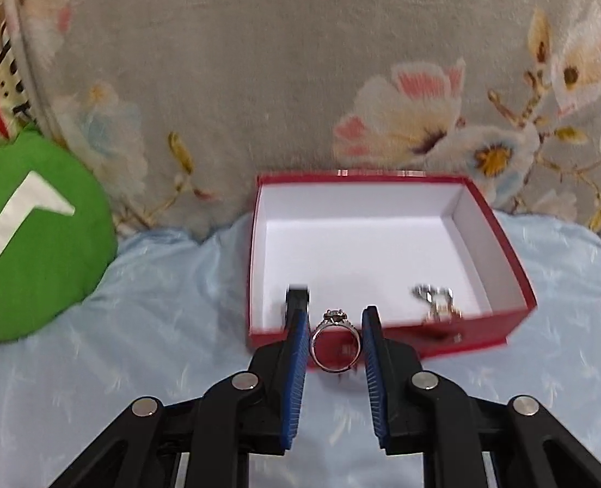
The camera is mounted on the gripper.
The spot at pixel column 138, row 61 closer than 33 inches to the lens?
yes

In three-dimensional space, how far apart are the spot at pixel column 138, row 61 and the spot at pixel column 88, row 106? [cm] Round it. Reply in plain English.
The Euclidean distance from the spot at pixel column 138, row 61 to the spot at pixel column 88, row 106 measures 11 centimetres.

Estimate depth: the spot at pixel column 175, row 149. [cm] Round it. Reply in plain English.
From where the picture was taken, the spot at pixel column 175, row 149 is about 44 centimetres away.

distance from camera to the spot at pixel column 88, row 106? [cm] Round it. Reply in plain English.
The spot at pixel column 88, row 106 lies at roughly 38 centimetres from the camera.

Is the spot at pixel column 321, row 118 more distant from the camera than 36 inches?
no

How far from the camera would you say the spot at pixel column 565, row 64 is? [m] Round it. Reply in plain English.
The spot at pixel column 565, row 64 appears at a camera distance of 0.32 metres.

